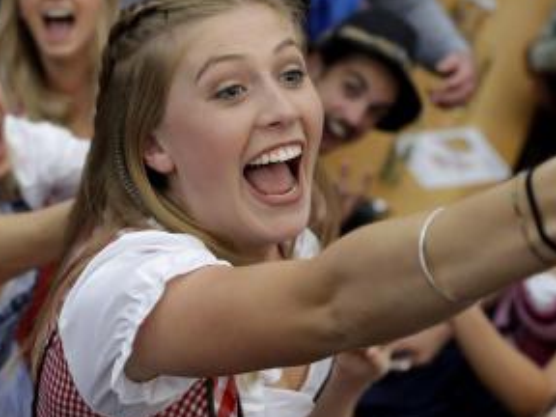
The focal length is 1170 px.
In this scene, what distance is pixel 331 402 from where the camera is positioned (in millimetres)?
1909

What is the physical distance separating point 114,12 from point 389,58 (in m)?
0.64

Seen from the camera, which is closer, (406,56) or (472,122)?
(406,56)

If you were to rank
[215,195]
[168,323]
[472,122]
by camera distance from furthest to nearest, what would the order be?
[472,122] > [215,195] > [168,323]

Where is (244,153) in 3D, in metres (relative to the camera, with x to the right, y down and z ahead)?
(-0.04, -0.06, 1.28)

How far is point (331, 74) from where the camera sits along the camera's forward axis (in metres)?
2.79

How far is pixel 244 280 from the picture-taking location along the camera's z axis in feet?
3.18

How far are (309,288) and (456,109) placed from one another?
2.42 m

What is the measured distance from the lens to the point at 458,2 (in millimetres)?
3834

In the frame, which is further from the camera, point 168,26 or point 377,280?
point 168,26

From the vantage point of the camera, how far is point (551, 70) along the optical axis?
3.56m

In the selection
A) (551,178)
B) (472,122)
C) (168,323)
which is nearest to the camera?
(551,178)

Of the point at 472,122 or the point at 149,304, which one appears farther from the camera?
the point at 472,122

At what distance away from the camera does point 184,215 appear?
131 cm

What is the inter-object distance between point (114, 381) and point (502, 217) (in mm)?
441

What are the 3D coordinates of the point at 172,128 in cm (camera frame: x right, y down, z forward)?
(-11, -9, 128)

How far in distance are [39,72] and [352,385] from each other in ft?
3.86

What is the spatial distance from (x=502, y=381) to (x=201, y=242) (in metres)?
1.21

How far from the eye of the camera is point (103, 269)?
3.70 ft

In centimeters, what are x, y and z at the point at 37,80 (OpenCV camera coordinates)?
(-53, -28, 264)

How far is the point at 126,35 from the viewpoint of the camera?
4.51 feet

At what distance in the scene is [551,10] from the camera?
4060 millimetres

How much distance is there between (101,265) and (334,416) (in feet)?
2.98
